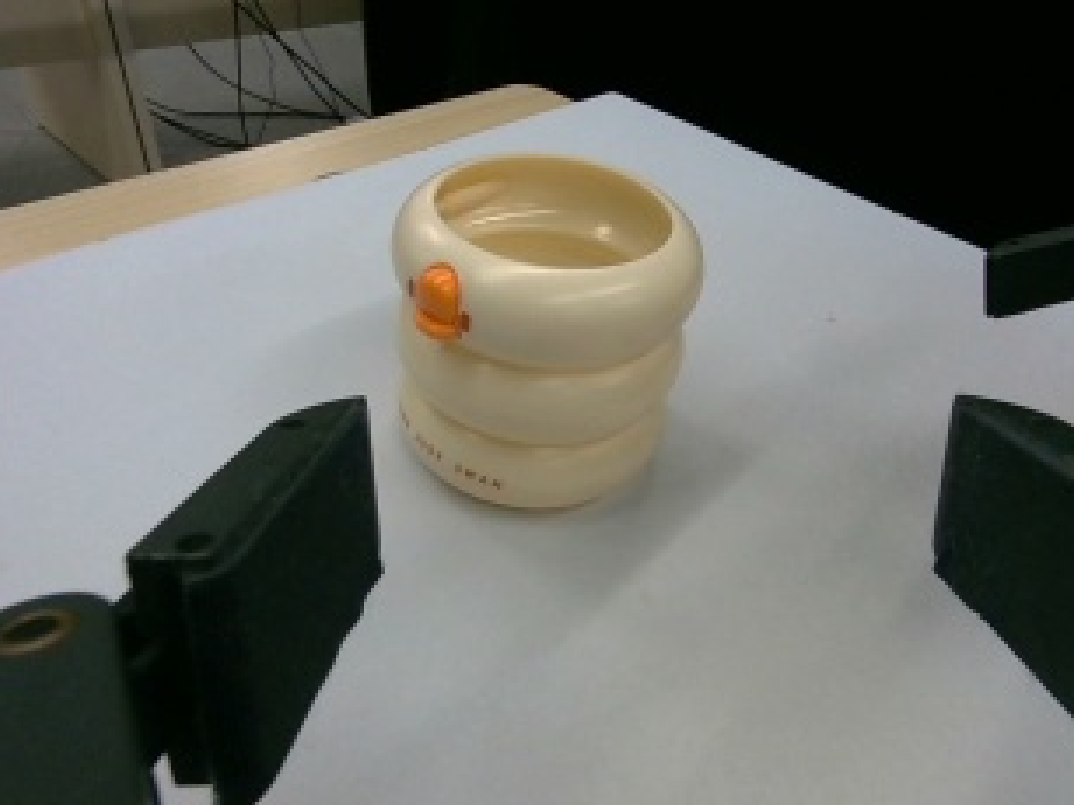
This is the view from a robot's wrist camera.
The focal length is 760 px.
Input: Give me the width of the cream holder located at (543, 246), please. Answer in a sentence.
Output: It's about 91 millimetres across.
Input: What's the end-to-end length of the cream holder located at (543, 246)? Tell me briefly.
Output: About 127 millimetres, I think.
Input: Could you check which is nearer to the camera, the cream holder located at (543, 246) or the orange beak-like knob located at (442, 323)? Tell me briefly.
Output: Closer: the orange beak-like knob
